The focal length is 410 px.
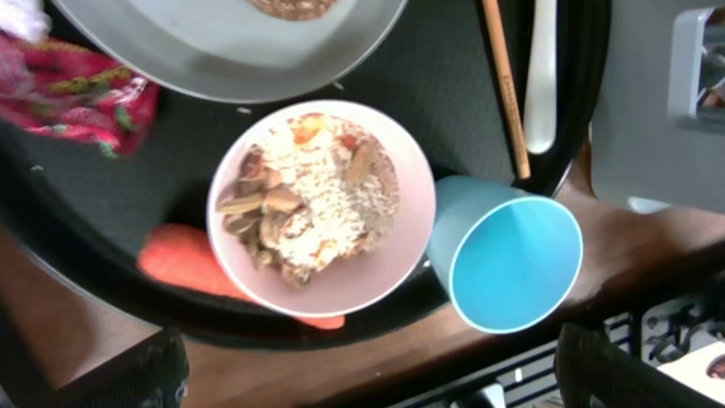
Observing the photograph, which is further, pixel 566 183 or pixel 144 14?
pixel 566 183

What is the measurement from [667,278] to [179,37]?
42.2cm

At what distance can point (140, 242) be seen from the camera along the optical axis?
0.809ft

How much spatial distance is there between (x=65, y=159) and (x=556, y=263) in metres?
0.275

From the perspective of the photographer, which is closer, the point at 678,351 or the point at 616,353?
the point at 616,353

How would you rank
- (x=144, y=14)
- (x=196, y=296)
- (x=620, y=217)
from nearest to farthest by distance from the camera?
(x=144, y=14), (x=196, y=296), (x=620, y=217)

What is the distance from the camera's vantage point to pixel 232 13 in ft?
0.714

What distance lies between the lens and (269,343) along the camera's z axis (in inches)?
10.52

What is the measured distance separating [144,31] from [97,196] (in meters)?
0.095

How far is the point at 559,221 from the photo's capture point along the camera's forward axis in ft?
0.706

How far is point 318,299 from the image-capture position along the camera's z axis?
9.52 inches

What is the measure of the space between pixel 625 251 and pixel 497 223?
150 millimetres

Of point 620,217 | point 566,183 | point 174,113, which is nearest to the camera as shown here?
point 174,113

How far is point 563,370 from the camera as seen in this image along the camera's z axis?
9.2 centimetres

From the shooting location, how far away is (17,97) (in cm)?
18.6

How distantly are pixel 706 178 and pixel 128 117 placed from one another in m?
0.315

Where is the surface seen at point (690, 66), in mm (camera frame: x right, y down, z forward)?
(182, -76, 221)

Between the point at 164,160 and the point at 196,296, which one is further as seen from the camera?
the point at 196,296

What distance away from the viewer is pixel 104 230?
24.1 centimetres

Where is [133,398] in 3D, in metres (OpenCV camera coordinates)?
(-0.042, 0.036, 0.077)

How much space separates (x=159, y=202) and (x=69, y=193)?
0.046 m

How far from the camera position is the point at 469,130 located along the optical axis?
0.270 metres

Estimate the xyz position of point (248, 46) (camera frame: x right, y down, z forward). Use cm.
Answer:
(-6.2, -8.5, 22.4)
